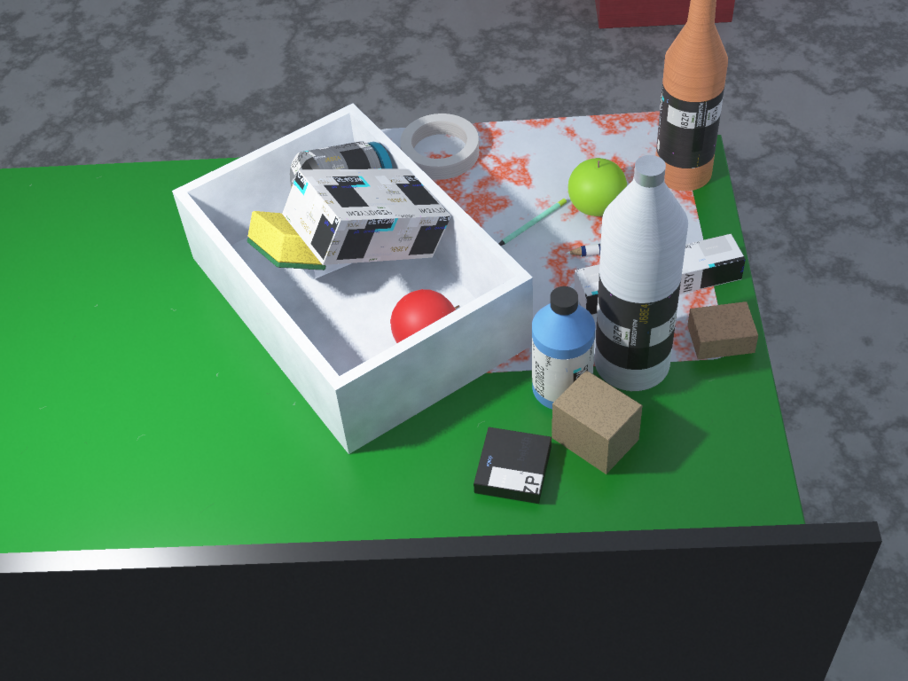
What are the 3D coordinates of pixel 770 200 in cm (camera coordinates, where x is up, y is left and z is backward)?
(28.6, -64.8, -256.5)

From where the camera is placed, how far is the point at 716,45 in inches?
58.59

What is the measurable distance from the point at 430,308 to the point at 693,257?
0.34 m

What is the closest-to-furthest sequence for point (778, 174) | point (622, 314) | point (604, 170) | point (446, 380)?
point (622, 314), point (446, 380), point (604, 170), point (778, 174)

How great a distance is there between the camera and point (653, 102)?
2.78 metres

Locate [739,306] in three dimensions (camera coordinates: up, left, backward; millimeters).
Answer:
(40, -336, -1470)

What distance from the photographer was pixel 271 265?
1593 mm

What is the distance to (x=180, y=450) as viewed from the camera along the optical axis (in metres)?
1.42

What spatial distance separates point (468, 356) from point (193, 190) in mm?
401

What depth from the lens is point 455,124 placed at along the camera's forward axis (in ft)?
5.63

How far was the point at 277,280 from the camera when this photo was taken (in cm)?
157.6

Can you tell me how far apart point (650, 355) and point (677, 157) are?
1.092 feet

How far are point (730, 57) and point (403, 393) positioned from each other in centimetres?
176.8

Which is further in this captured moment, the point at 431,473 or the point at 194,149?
the point at 194,149

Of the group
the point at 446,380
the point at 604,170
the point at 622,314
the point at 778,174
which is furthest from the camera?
the point at 778,174

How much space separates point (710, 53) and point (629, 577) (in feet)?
2.21

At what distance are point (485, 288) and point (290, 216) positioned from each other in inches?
9.72

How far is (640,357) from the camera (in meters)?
1.39

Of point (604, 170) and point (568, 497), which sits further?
point (604, 170)

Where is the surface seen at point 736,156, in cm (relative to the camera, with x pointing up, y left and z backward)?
(39.0, -59.9, -265.3)

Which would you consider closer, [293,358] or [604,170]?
[293,358]

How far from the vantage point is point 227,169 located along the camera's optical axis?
5.048 feet

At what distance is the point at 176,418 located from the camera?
4.764 ft
